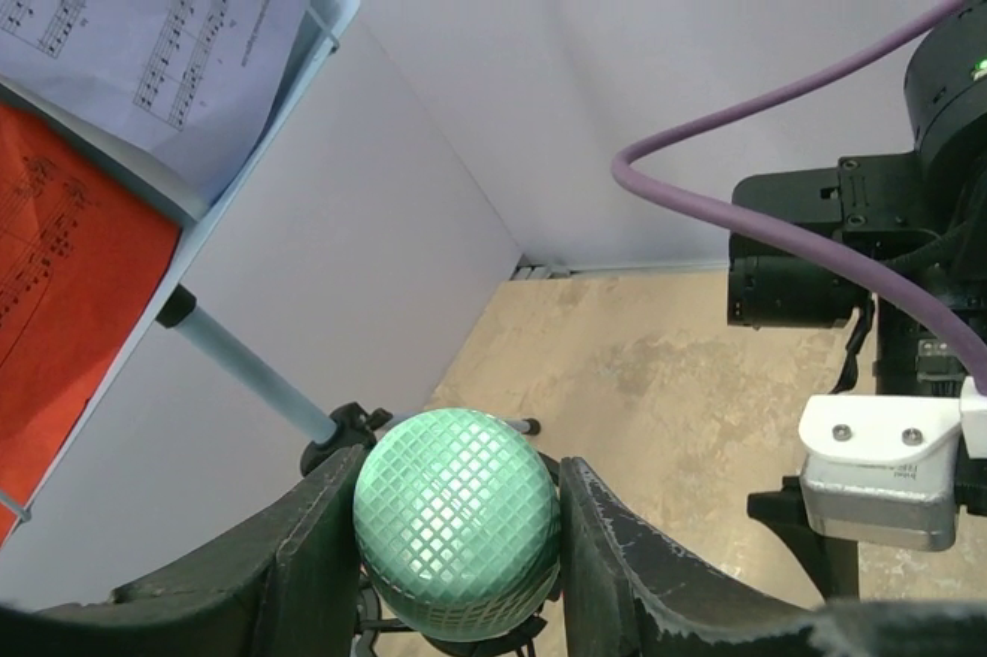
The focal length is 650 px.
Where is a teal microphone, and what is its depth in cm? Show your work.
Pixel: (456, 506)
Edges: (456, 409), (456, 641)
Apparent span = 641 − 409 = 232 px
True span ≈ 4.4 cm
Depth = focal length × true span / apparent span = 650 × 4.4 / 232 = 12.3 cm
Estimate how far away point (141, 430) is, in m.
0.630
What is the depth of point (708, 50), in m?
0.612
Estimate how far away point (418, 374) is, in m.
0.876
